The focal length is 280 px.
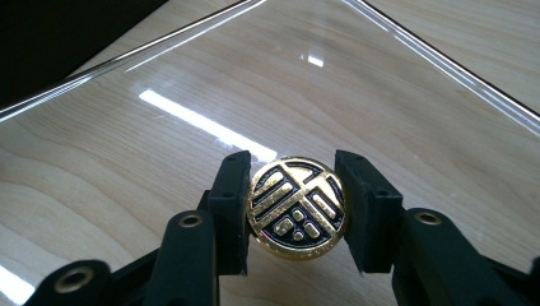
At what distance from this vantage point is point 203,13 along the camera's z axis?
209 millimetres

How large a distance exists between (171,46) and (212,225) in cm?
16.3

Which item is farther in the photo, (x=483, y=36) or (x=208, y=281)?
(x=483, y=36)

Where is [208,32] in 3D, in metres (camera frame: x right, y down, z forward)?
(-0.044, -0.086, 0.198)

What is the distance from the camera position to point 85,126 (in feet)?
0.509

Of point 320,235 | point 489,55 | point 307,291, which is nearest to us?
point 320,235

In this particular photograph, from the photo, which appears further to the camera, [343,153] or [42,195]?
[42,195]

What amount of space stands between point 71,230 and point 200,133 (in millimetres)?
76

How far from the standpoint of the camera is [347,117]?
166mm

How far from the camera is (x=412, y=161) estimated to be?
0.154 meters

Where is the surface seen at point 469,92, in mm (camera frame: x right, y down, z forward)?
(131, -40, 180)

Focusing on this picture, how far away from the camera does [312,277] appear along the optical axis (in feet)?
0.401

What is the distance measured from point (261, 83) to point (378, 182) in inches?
4.66

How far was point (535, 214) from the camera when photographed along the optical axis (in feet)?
0.463

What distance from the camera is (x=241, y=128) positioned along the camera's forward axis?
0.523ft

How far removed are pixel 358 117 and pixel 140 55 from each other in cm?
14.8

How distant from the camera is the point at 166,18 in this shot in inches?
8.03

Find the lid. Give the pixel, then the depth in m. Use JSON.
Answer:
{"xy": [191, 77], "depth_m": 0.177}
